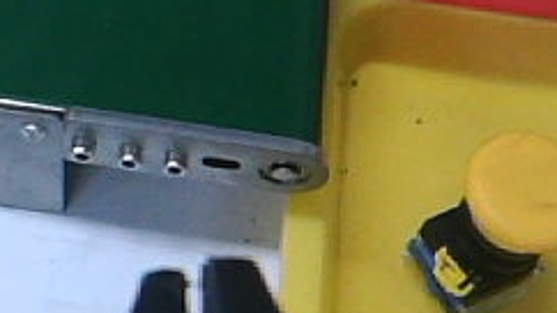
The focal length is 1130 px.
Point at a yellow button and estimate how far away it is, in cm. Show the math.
Pixel: (528, 192)
Edge pixels: (530, 134), (530, 252)
Apparent size = 252 - 134 = 118 px
Actual size: about 3.5 cm
Distance = focal length * actual size / apparent size = 1130 * 3.5 / 118 = 33.5 cm
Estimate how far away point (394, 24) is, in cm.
42.3
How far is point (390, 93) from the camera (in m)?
0.429
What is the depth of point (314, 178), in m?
0.347
